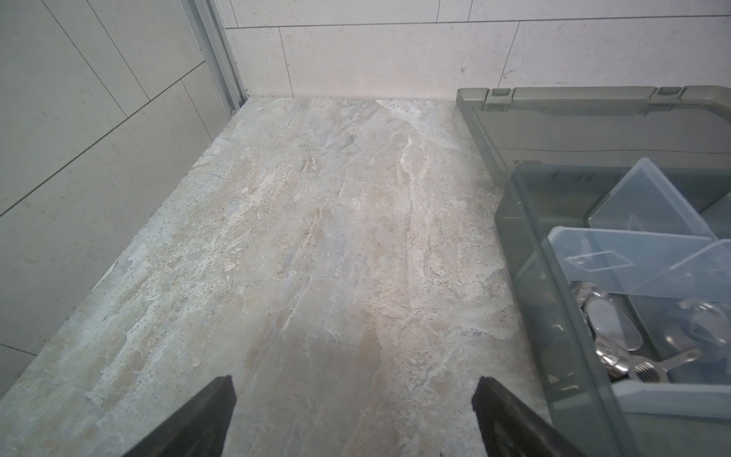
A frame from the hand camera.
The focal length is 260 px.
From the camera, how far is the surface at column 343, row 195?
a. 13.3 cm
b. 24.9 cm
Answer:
b
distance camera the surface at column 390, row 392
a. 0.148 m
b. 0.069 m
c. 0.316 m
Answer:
a
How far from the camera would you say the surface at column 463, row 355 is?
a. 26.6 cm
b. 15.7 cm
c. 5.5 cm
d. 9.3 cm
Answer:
b
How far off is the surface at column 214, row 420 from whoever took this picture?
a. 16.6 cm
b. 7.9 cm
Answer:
b
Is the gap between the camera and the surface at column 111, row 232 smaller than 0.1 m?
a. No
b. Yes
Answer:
a
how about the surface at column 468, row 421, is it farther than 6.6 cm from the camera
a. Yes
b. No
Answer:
a
